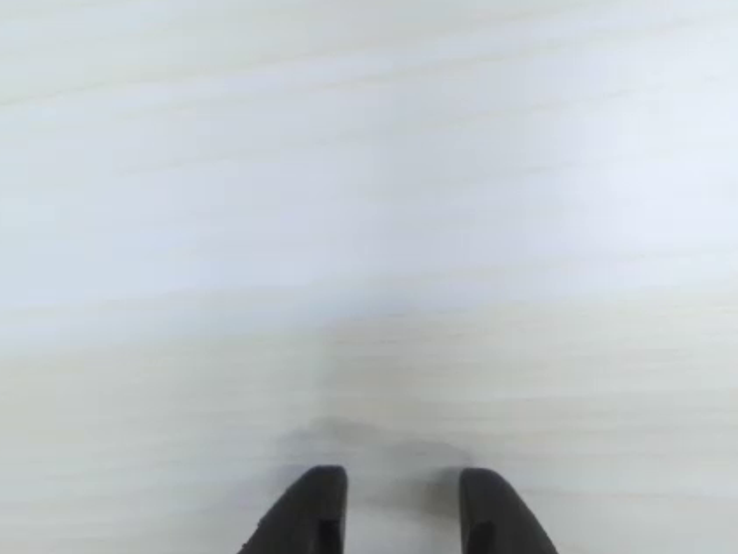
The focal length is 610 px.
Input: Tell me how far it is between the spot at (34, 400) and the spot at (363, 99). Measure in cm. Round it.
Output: 10
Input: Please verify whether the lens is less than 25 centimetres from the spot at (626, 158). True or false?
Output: true
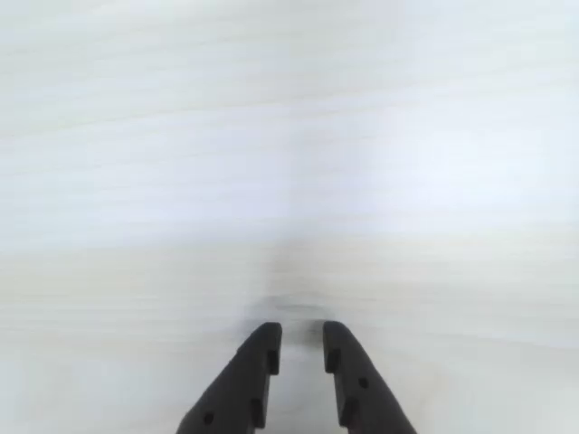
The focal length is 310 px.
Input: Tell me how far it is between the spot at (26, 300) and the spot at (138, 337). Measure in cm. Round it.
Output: 6
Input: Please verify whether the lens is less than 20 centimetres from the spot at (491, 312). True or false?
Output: true
